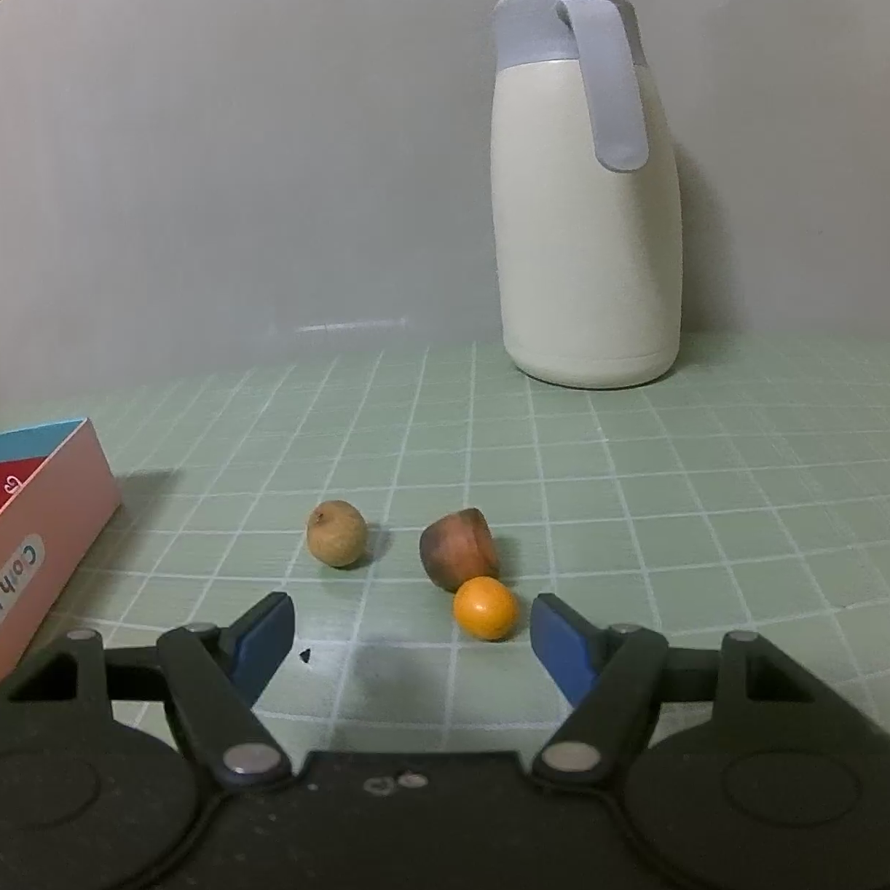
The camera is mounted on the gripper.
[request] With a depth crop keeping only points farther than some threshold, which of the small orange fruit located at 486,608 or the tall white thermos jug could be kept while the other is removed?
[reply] the tall white thermos jug
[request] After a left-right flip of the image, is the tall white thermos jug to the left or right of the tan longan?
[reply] left
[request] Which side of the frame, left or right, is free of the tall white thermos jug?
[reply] left
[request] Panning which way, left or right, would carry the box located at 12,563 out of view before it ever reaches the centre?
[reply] right
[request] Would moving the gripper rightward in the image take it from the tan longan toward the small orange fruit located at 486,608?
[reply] yes
